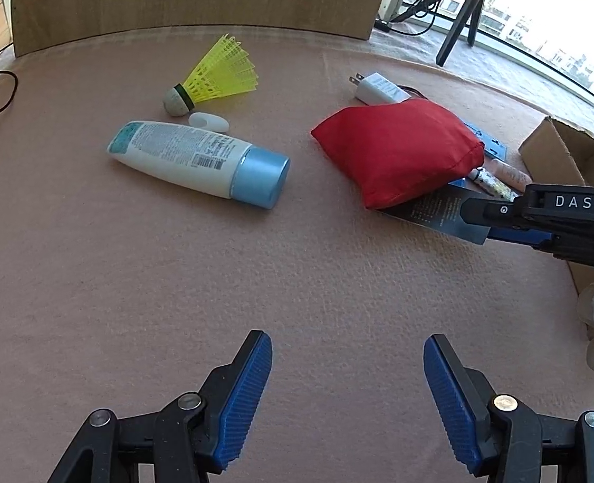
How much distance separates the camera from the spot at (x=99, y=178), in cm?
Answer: 22.1cm
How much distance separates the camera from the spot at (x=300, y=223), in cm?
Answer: 22.8cm
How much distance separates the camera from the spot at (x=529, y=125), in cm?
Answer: 37.8cm
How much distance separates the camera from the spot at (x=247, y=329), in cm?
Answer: 18.8cm
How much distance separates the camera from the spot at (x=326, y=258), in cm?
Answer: 21.8cm
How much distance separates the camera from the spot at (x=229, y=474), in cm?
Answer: 14.4cm
